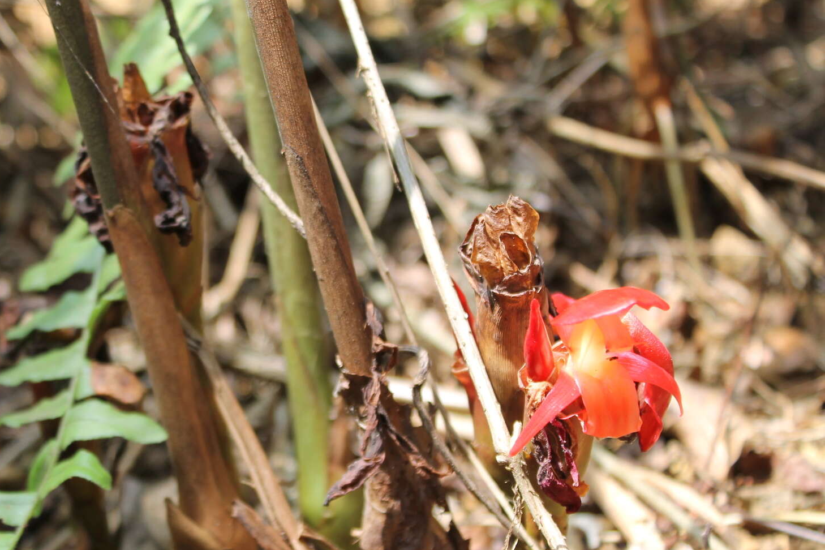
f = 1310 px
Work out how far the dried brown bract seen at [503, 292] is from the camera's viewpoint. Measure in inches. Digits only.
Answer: 17.5
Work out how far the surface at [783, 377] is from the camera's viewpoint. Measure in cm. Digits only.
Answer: 73.9
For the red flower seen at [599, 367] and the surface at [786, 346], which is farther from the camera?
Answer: surface at [786, 346]
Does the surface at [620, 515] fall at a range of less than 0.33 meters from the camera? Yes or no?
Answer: No
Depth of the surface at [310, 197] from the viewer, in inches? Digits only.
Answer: 18.7
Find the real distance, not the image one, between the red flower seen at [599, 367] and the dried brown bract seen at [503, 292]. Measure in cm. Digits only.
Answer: 4.1
